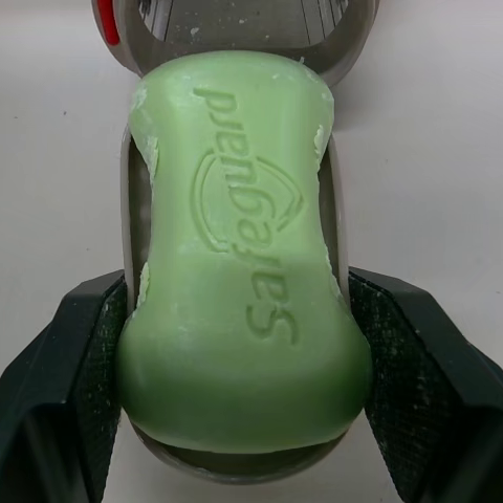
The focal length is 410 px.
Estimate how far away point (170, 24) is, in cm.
11.8
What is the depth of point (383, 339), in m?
0.076
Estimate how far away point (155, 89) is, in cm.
9.0
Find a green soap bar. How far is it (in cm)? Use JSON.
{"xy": [243, 355], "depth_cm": 7.0}
